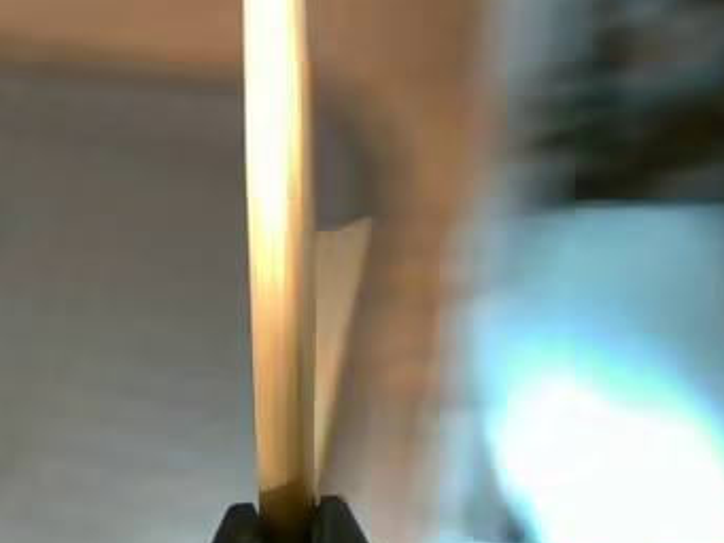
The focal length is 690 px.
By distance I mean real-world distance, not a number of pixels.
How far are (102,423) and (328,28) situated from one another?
217 millimetres

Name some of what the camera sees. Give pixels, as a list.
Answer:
- held chopstick (272, 204)

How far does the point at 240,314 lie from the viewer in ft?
1.036

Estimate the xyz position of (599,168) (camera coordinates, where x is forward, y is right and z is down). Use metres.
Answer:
(0.307, 0.101, -0.044)

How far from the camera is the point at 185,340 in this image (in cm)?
31.6

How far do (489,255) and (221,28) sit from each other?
17.2 cm

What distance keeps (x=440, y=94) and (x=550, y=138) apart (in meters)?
0.054

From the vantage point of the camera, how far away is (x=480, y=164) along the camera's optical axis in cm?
32.0

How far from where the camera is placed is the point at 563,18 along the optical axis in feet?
1.049

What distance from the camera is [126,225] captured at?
1.074 feet

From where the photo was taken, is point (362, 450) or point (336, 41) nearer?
point (362, 450)

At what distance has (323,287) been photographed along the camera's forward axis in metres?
0.315

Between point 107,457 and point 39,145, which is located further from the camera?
point 39,145

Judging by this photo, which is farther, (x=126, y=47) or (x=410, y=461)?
(x=126, y=47)

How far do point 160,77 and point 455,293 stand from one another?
7.08 inches

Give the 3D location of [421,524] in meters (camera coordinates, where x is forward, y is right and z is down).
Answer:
(0.296, 0.025, 0.110)

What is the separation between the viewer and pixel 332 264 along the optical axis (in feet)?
1.038

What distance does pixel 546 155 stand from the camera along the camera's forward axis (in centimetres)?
31.2
